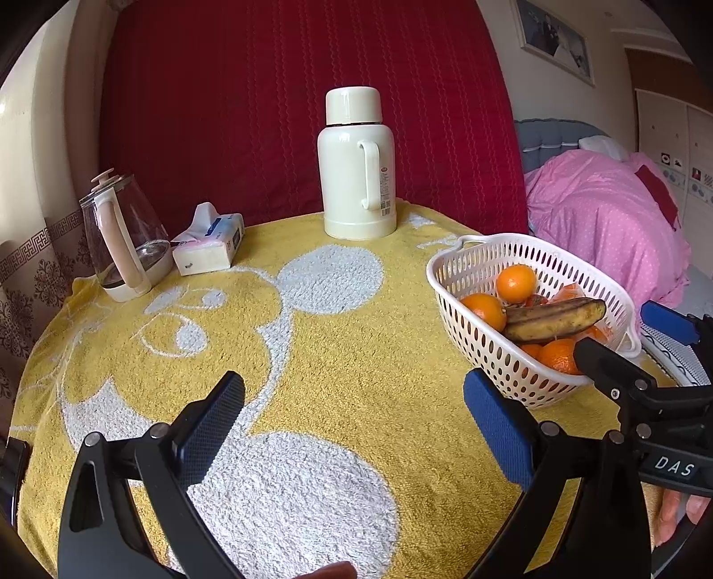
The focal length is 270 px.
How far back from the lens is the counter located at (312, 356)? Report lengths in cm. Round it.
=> I'd say 23 cm.
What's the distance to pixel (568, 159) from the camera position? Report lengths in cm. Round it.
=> Roughly 103 cm from the viewpoint.
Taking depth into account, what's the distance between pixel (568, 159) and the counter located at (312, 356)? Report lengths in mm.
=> Best guess: 1674 mm.
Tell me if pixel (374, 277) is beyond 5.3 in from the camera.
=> yes
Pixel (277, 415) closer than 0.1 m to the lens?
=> no
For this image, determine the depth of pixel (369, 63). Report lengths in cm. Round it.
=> The depth is 75 cm.
